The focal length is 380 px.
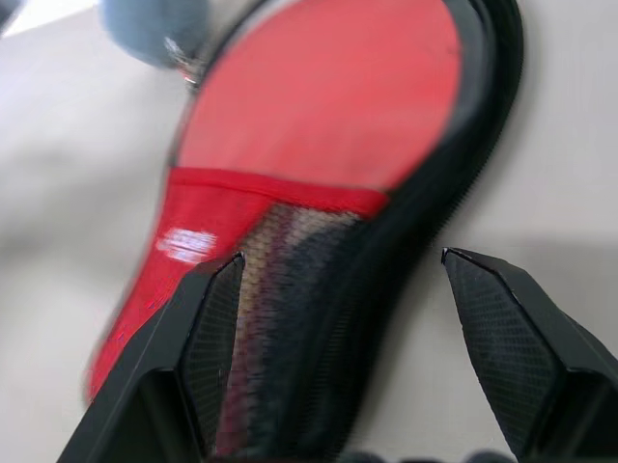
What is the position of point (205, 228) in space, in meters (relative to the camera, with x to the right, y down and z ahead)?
(-0.041, -0.001, 0.160)

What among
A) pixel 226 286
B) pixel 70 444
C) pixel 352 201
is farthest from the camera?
pixel 352 201

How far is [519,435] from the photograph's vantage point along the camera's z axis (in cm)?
7.0

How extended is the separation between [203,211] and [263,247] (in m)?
0.04

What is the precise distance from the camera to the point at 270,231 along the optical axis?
5.55 inches

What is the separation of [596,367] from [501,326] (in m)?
0.02

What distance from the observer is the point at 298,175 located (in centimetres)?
14.7

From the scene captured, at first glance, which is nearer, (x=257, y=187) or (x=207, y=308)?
(x=207, y=308)

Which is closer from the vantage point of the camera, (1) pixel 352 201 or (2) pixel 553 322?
(2) pixel 553 322

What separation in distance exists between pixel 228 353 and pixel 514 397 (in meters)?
0.06

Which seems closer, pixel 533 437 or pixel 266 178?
pixel 533 437

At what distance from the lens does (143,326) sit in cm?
6.7

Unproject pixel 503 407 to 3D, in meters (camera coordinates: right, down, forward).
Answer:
(0.040, 0.035, 0.075)

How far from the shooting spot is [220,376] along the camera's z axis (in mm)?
78

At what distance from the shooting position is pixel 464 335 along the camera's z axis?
9.4 cm

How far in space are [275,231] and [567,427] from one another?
0.10 metres

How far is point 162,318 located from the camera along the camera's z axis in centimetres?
6.9

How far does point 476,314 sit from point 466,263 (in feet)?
0.04

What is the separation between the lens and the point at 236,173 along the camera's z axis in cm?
16.2

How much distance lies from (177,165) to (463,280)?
15.4 cm

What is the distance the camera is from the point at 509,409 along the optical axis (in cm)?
7.3

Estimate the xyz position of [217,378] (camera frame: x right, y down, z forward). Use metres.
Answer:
(-0.017, 0.030, 0.077)

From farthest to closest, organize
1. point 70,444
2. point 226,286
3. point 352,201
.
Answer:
point 352,201
point 226,286
point 70,444
